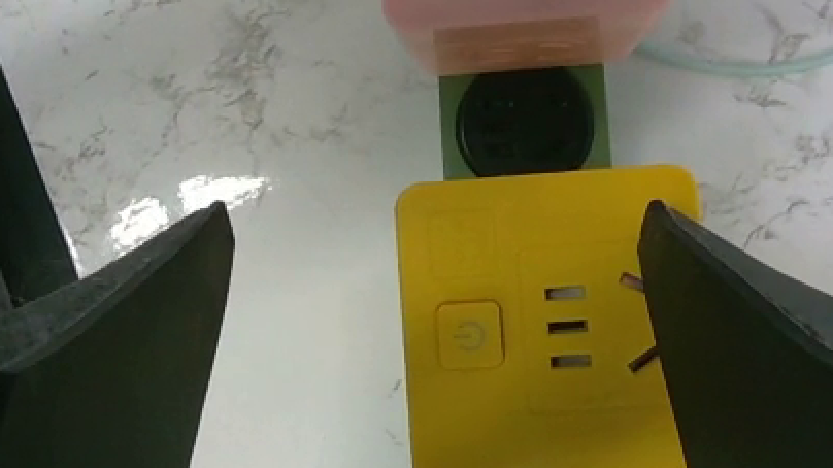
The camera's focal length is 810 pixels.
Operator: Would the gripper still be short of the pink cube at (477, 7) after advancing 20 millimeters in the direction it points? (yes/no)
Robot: Yes.
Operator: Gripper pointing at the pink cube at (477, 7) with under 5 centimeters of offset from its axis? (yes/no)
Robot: Yes.
